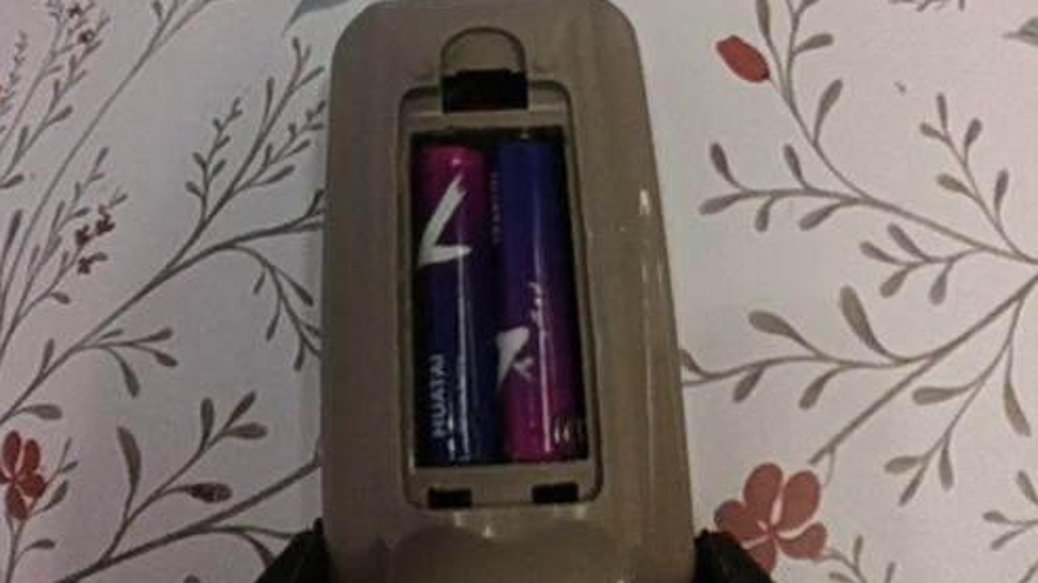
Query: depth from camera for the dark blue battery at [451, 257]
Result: 92 mm
